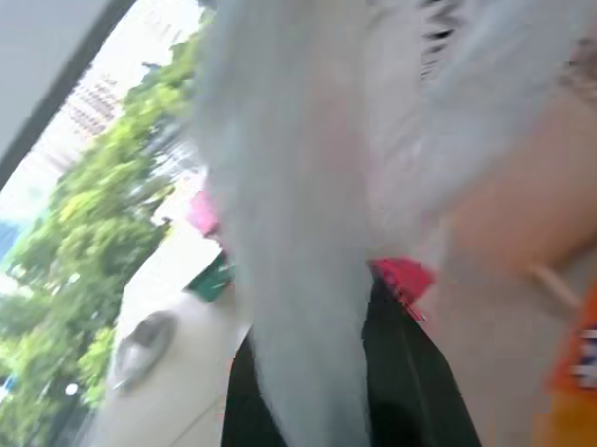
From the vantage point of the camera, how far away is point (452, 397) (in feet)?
0.203

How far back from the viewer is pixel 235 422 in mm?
60

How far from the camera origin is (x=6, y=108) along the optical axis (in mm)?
620

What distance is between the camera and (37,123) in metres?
0.644

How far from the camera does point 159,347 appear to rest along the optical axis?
0.536 m

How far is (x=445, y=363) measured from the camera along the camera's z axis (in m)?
0.068

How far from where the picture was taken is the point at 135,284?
63.7cm

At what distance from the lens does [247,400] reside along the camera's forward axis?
2.40 inches

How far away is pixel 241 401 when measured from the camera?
61 mm
